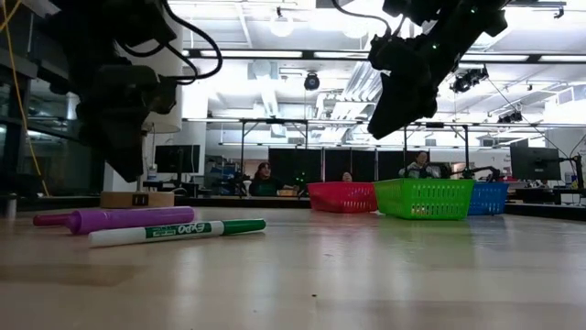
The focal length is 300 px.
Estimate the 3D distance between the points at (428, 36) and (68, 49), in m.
0.441
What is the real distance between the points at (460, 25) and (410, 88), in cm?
10.5
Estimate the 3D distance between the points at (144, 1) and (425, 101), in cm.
40.0
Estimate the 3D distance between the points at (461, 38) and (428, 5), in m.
0.062
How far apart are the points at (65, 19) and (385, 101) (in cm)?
39.6
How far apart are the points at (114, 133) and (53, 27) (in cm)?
16.0
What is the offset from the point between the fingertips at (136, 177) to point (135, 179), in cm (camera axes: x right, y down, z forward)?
-0.7, 0.3, 1.1
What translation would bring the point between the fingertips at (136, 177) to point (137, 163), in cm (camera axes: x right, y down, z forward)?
0.9, -1.6, -1.4
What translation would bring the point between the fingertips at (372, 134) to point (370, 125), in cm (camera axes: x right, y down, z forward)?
-0.8, -1.1, -2.1
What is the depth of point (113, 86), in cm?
28.0
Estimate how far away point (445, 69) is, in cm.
39.2
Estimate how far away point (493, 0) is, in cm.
38.8
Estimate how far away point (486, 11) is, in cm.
37.3
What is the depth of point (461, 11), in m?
0.376
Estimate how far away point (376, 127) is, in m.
0.411
